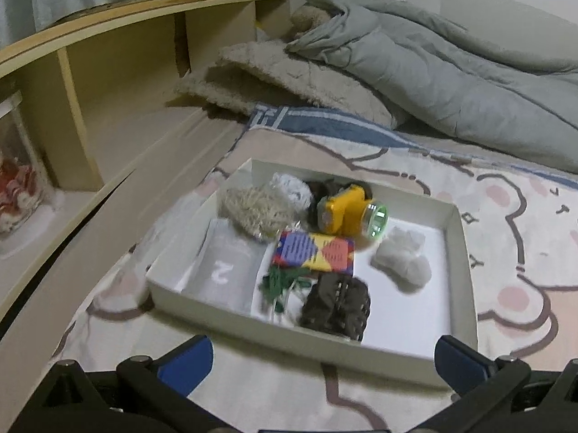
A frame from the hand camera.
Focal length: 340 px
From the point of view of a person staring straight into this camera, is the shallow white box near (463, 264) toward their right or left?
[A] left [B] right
A
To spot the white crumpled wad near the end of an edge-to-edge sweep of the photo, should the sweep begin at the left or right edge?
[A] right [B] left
B
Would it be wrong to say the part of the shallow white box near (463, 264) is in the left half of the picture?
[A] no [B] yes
B
